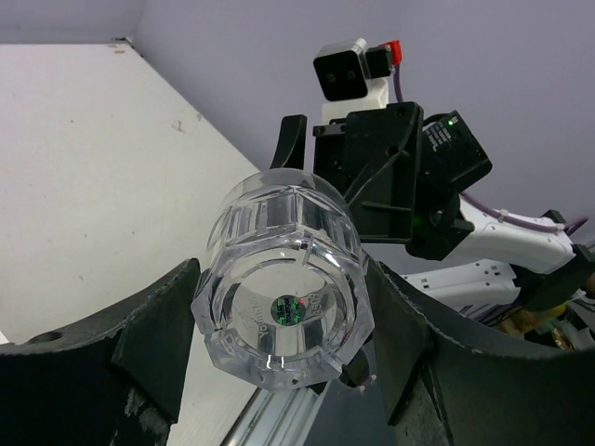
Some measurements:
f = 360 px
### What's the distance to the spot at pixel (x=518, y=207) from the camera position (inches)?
27.4 in.

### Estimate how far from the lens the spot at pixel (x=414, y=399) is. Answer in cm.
9.2 cm.

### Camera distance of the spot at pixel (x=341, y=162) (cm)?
29.7 cm.

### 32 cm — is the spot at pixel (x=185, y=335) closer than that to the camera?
Yes.

